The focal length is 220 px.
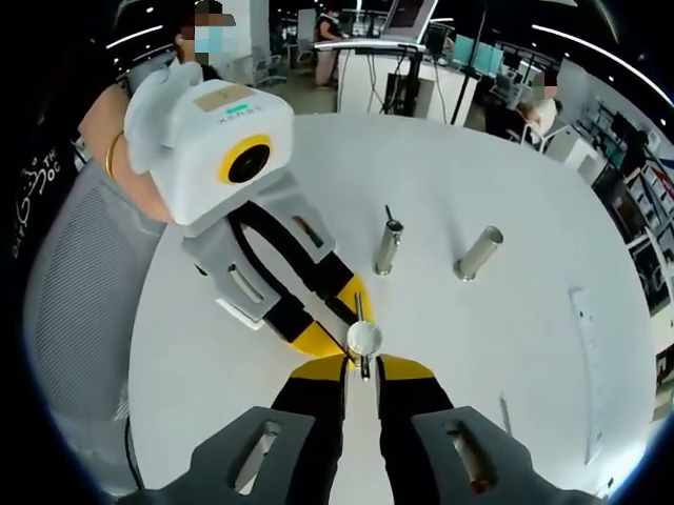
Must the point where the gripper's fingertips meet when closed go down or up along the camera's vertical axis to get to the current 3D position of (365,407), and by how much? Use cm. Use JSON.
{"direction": "down", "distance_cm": 5.4}

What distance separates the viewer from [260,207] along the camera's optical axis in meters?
0.127

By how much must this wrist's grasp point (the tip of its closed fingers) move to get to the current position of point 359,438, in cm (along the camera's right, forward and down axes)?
(0.3, 0.5, 7.7)

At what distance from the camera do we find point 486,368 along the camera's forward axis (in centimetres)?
15.9

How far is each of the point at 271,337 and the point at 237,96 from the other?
173mm

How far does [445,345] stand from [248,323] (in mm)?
159

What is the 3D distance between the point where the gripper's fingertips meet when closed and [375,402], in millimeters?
58

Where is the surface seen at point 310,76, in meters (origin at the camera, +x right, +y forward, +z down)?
(-0.792, 3.294, -3.583)

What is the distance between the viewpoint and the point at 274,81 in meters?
3.040

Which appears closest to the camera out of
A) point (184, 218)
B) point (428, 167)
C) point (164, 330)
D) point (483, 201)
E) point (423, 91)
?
point (184, 218)

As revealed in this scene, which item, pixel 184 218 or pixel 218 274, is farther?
pixel 218 274

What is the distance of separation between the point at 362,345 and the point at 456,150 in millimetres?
394

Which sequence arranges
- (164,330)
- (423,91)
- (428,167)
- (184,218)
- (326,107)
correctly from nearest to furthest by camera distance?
(184,218) → (164,330) → (428,167) → (423,91) → (326,107)

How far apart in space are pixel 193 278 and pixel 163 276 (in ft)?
0.164

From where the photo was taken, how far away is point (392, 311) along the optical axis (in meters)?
0.190

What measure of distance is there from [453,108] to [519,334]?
2.028 m

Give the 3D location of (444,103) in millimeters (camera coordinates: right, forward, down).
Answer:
(819, 1474, -1335)

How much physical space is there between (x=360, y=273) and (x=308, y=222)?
0.281 ft

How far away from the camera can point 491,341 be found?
0.173 metres

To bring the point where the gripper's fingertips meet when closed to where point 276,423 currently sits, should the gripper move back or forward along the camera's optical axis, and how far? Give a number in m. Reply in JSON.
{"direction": "back", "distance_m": 0.075}

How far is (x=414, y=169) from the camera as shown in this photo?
0.998 ft

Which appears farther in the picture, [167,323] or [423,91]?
[423,91]

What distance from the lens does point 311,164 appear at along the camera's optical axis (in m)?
0.299

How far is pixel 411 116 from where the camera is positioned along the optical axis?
682 mm

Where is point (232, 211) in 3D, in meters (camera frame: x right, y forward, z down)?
(-0.069, 0.116, -0.027)

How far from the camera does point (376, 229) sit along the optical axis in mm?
238

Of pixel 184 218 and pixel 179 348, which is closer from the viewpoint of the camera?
pixel 184 218
